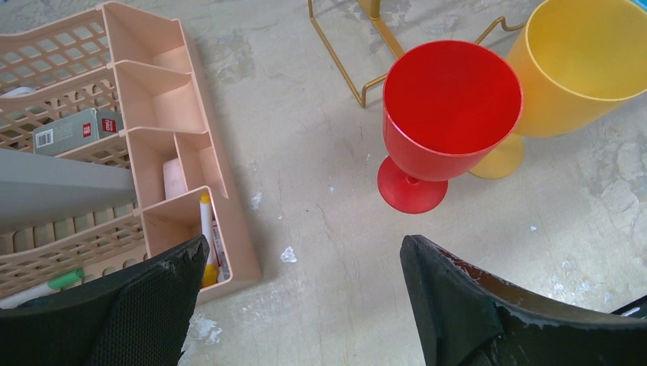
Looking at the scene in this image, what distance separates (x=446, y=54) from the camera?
0.717 feet

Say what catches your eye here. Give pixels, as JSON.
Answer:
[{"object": "red glass", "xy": [451, 107]}]

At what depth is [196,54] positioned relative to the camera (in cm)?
41.5

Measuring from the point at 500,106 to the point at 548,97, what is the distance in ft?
0.09

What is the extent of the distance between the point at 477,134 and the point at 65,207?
358 mm

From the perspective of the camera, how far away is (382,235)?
1.124 ft

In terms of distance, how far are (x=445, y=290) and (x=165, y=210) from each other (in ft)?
0.84

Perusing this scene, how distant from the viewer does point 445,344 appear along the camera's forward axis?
0.360 feet

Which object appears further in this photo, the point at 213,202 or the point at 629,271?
the point at 629,271

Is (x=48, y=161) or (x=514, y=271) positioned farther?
(x=514, y=271)

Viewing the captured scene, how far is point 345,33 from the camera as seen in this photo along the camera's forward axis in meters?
0.42

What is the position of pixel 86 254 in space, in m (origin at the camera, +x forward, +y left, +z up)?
(0.323, 0.241, -0.068)

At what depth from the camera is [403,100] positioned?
24.3 centimetres

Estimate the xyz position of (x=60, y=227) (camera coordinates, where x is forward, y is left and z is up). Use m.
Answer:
(0.369, 0.305, -0.047)

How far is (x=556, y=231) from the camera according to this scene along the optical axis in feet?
1.08

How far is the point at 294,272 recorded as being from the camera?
339 millimetres

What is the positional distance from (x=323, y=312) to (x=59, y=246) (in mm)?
245

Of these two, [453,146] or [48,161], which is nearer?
[48,161]
